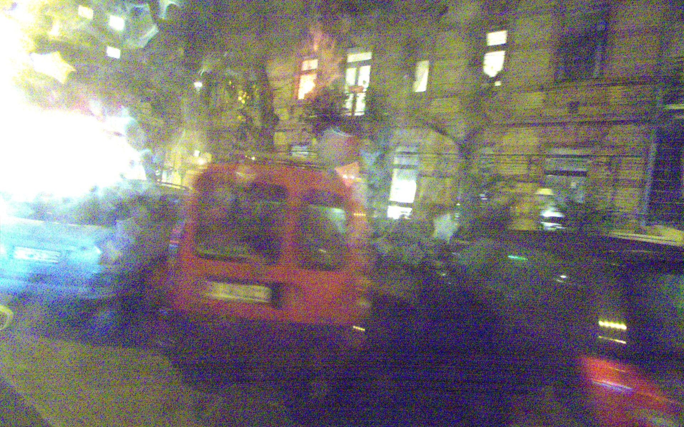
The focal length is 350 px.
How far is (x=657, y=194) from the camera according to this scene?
8485mm

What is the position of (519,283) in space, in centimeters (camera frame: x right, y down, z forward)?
(116, 38, 231)

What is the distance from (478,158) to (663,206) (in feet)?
15.4

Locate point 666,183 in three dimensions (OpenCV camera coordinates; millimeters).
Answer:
(7699, -909, 8392)

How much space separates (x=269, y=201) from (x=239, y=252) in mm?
857

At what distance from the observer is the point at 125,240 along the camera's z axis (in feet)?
12.5

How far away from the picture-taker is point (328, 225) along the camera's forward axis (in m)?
2.54

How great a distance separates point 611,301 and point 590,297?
0.10m

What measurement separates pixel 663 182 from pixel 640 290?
9.47m

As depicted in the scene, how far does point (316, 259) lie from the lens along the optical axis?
296cm

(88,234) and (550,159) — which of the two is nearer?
(88,234)

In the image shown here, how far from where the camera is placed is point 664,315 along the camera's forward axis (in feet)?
5.24

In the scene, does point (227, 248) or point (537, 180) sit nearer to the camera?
point (227, 248)

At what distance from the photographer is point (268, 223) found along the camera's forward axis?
2484 mm

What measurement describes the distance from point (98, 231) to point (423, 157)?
9.84m

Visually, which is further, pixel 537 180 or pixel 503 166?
pixel 537 180

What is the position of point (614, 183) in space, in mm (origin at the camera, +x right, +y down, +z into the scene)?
(6981, -976, 9057)

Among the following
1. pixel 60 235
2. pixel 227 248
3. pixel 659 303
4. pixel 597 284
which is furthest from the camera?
pixel 60 235

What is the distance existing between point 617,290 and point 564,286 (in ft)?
1.38

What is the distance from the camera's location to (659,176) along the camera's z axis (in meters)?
8.47

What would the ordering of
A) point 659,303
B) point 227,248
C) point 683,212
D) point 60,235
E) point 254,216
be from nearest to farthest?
point 659,303 → point 254,216 → point 227,248 → point 60,235 → point 683,212

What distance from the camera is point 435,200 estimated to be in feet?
37.7

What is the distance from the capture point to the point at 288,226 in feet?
8.23
